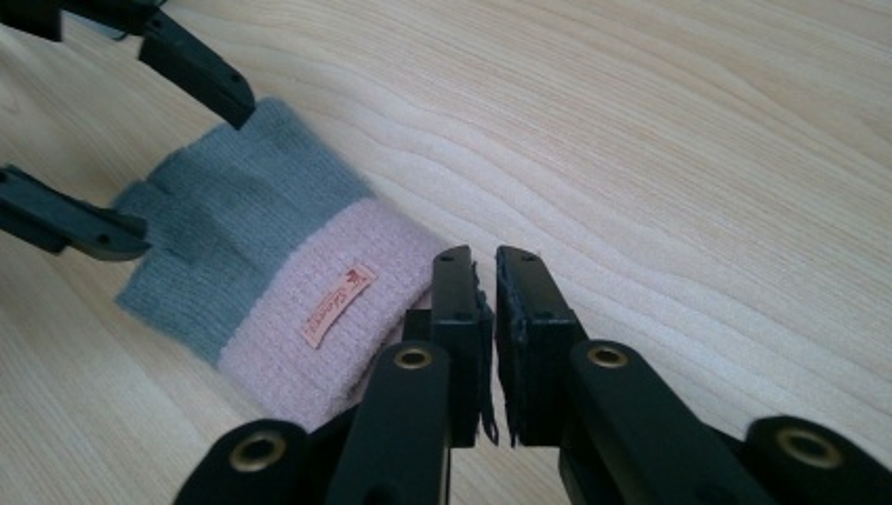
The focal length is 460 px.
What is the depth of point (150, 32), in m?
0.151
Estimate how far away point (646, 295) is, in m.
0.180
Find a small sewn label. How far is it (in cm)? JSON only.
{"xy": [358, 278], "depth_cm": 15.8}
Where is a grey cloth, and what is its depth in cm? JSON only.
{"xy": [240, 194], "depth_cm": 20.4}
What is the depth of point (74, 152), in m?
0.250
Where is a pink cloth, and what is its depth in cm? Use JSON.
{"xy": [301, 379], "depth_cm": 14.9}
